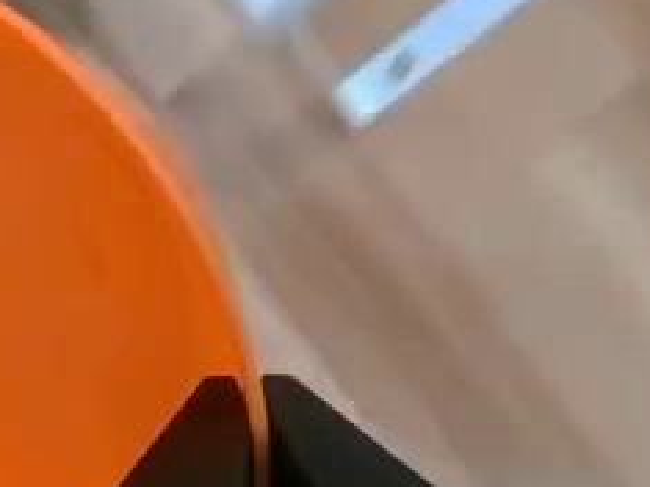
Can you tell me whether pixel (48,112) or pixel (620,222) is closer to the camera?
Pixel (48,112)
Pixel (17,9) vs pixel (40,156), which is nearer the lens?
Pixel (40,156)
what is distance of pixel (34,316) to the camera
0.130 m
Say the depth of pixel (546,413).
0.275 m
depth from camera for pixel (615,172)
0.274 m
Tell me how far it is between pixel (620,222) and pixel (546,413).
0.059 m
